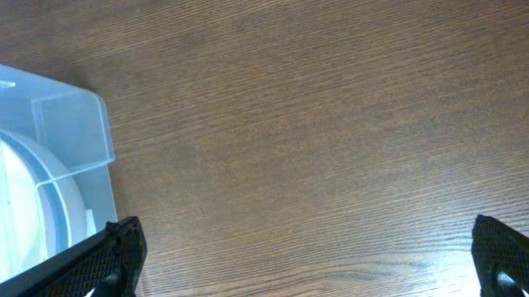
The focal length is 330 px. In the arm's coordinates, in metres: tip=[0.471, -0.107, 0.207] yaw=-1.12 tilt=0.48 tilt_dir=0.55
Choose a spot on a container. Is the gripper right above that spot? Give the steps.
Container: pixel (48, 153)
Where the gripper would land: (313, 164)
Gap right in the picture ≈ -0.241 m
Gap up in the picture ≈ 0.009 m
Picture right, in the arm's axes = (cos(yaw), sin(yaw)) = (cos(-1.12), sin(-1.12)) = (0.436, -0.900)
Picture up, in the arm's axes = (-sin(yaw), cos(yaw)) = (0.900, 0.436)
Move = gap right * picture right + gap up * picture up = -0.241 * (0.436, -0.900) + 0.009 * (0.900, 0.436) = (-0.097, 0.221) m
Target = tip + move = (0.471, -0.107) + (-0.097, 0.221) = (0.374, 0.114) m
Distance to move = sqrt((-0.097)^2 + 0.221^2) = 0.241 m
Lined up (within 0.02 m)? 0.241 >= 0.02, so no
